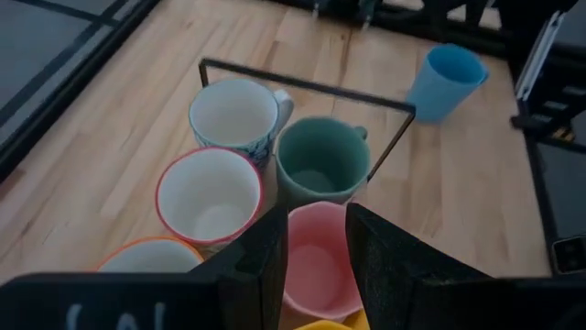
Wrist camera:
Work out the camera-relative left/right, up/down and forward/back move that takes the green mug at pixel (322,157) to the spot where the blue mug at pixel (430,93) is.
Right: 17.6 centimetres, then up: 10.2 centimetres, then forward: 11.1 centimetres
Would translating the gripper in the image's +x direction increase its horizontal distance from the orange-rimmed mug at pixel (153,255)?
Yes
Relative to the photo, should the orange-rimmed mug at pixel (153,255) be pushed down or up so it arrives at the blue mug at pixel (430,93)?
Up
To get the orange-rimmed mug at pixel (153,255) over to the green mug at pixel (322,157), would it have to move closer to the camera or farther from the camera?
Farther
